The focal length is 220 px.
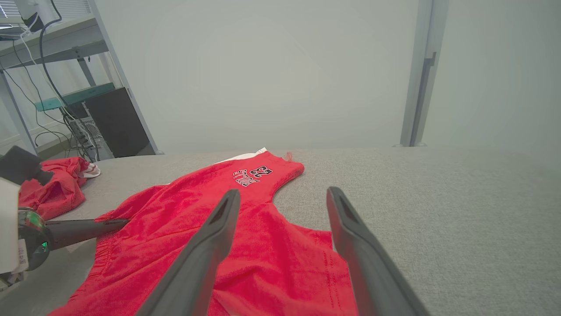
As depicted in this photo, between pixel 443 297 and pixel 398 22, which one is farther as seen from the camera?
pixel 398 22

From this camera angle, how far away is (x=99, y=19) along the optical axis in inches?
26.21

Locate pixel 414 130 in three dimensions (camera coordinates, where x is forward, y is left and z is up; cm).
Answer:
(64.7, -40.8, 14.1)

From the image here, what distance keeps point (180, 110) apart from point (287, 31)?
18.22 inches

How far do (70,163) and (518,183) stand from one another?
0.725 m

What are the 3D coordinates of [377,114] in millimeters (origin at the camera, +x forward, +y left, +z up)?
(647, -293, 188)

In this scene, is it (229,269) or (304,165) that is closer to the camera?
(229,269)

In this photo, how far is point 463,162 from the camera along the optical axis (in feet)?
1.107

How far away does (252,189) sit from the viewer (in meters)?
0.316

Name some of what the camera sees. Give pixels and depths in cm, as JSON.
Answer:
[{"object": "garment", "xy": [255, 225], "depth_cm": 24.6}]

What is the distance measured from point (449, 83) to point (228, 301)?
28.58 inches

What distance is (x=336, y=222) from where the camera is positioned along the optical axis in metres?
0.089

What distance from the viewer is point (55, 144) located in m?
1.639

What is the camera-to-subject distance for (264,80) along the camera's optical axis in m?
0.668

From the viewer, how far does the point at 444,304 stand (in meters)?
0.161

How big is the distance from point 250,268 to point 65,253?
0.256 meters

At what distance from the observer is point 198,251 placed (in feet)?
0.233

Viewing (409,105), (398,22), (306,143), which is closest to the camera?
(398,22)
